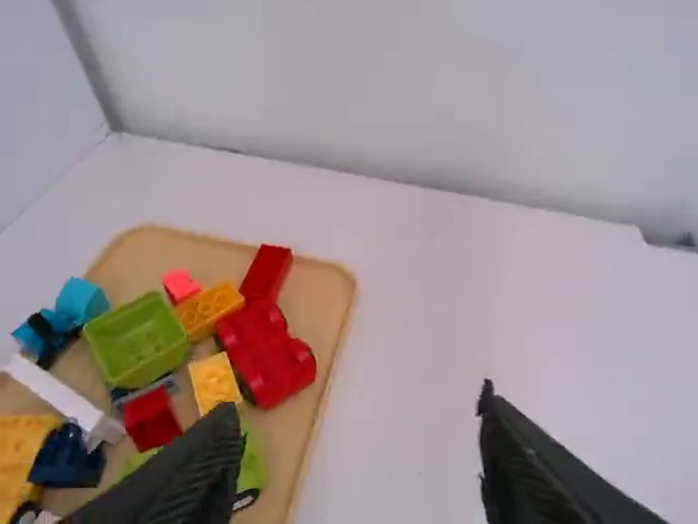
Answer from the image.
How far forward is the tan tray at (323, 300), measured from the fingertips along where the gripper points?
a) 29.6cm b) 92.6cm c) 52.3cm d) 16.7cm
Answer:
a
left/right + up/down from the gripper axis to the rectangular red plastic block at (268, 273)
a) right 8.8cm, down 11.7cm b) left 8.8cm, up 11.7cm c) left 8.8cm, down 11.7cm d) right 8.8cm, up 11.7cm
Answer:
c
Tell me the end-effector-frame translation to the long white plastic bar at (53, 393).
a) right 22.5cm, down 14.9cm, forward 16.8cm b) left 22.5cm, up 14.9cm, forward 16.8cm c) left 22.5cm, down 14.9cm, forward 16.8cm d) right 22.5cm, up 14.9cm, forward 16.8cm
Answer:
c
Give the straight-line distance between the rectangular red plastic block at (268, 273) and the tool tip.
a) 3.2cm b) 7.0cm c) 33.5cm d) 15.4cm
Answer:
c
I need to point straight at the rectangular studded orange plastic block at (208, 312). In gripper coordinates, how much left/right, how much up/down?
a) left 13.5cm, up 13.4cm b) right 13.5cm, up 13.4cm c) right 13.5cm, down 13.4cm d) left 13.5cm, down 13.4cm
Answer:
d
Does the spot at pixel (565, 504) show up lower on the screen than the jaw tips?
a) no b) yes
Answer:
b
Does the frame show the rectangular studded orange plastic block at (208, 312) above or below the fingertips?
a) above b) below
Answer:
a
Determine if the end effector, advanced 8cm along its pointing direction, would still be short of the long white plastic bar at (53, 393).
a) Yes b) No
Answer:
a
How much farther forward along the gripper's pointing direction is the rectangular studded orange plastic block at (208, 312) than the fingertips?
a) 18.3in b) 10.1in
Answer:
b
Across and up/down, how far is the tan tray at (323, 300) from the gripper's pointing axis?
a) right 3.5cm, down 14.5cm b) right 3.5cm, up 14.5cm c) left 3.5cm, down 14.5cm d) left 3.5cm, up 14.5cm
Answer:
c
